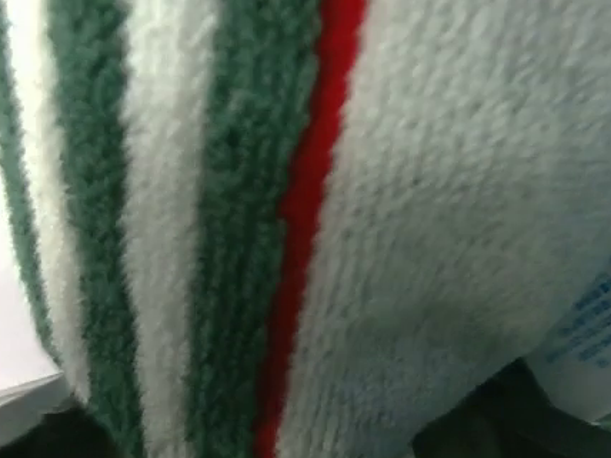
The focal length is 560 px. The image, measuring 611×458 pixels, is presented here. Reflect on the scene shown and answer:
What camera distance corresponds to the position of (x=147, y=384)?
75mm

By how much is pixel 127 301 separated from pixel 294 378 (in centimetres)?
2.4

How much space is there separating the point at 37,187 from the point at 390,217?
4.0 centimetres

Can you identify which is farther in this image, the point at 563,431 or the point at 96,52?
the point at 563,431

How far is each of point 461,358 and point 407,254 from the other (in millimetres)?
23

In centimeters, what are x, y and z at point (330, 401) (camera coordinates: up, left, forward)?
(-2.4, -0.3, 7.5)

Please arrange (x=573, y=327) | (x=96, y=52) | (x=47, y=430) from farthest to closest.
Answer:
(x=573, y=327) → (x=47, y=430) → (x=96, y=52)

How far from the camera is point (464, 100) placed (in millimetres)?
57

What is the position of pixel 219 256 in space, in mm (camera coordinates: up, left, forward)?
(-3, 10, 65)

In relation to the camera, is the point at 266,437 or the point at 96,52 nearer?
the point at 96,52

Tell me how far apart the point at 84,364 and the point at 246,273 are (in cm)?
2.9

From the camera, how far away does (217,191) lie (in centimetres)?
6.1

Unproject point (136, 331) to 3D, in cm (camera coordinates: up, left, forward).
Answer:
(-1.3, 2.2, 7.1)

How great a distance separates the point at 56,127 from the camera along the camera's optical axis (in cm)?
5.9

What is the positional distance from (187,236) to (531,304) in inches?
1.84

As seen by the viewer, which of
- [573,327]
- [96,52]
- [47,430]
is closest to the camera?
[96,52]

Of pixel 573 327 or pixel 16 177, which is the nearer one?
pixel 16 177

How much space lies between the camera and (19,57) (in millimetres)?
57

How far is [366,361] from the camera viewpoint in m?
0.073

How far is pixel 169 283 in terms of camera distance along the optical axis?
6.7 cm

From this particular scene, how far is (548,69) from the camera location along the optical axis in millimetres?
57

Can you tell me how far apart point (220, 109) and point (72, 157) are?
18mm

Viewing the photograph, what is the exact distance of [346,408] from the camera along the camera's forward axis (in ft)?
0.251
